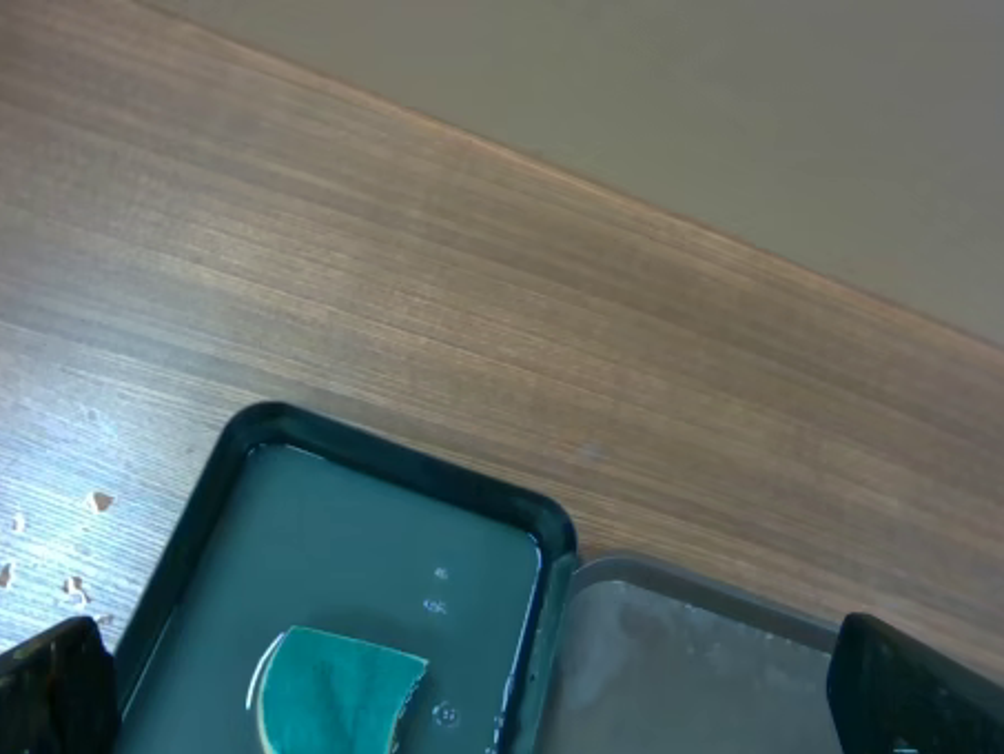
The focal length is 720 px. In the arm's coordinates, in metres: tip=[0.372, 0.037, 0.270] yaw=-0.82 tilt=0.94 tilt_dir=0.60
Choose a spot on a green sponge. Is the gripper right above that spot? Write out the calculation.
Green sponge: at (335, 679)
Spot straight below the gripper: (353, 731)
Gap right in the image ≈ -0.010 m
Gap up in the image ≈ 0.022 m
Image right, in the arm's axes = (cos(yaw), sin(yaw)) = (cos(-0.82), sin(-0.82)) = (0.682, -0.731)
Image up, in the arm's axes = (-sin(yaw), cos(yaw)) = (0.731, 0.682)
Move = gap right * image right + gap up * image up = -0.010 * (0.682, -0.731) + 0.022 * (0.731, 0.682) = (0.009, 0.022) m
Target = tip + move = (0.372, 0.037) + (0.009, 0.022) = (0.381, 0.059) m
Length of the move = sqrt(0.009^2 + 0.022^2) = 0.024 m
Lined up (within 0.02 m)? 0.024 >= 0.02, so no
